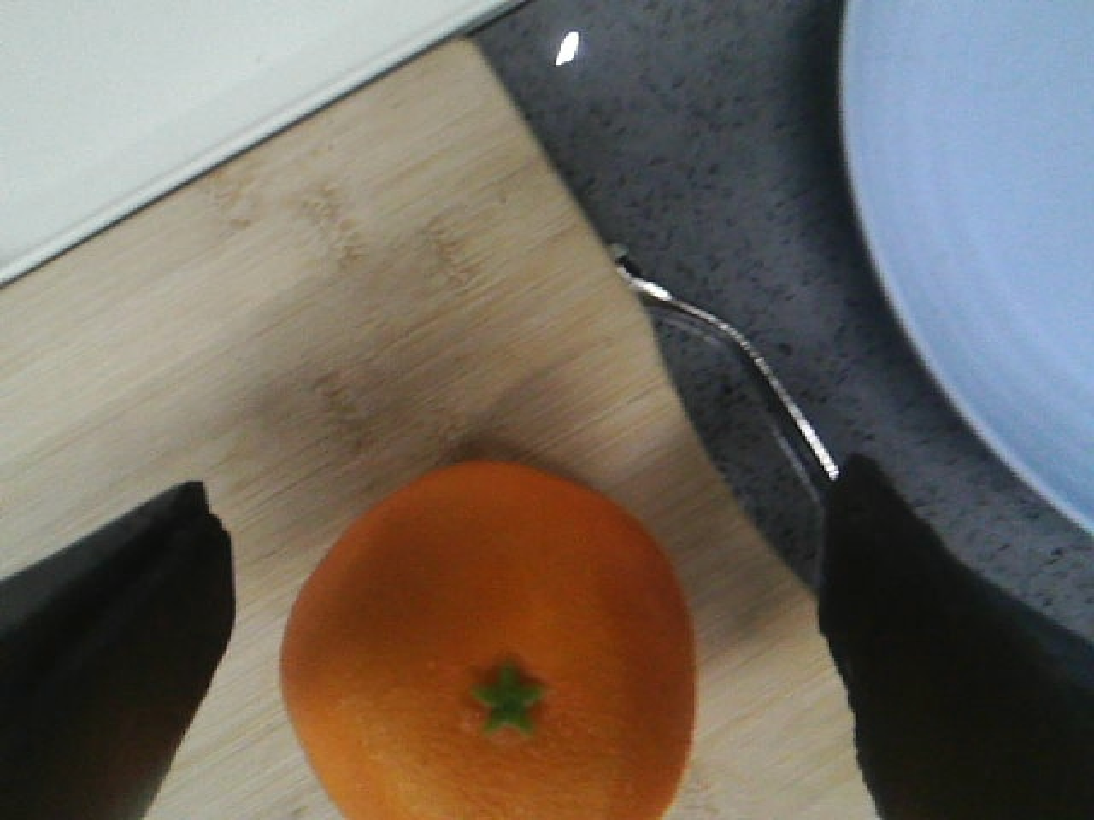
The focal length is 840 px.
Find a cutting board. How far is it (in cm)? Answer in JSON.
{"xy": [382, 299], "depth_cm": 18.9}
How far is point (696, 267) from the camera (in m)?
0.205
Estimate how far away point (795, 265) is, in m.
0.206
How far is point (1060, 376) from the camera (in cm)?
20.3
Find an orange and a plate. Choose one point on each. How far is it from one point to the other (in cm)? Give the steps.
Orange: pixel (488, 653), depth ~ 13.0 cm
Plate: pixel (966, 93), depth ~ 21.0 cm
Offset in the image plane ~ 16.0 cm
Depth offset = 21.0 - 13.0 = 8.0 cm
Total distance = sqrt(offset in the image plane**2 + depth offset**2) = sqrt(16.0**2 + 8.0**2) = 17.9 cm
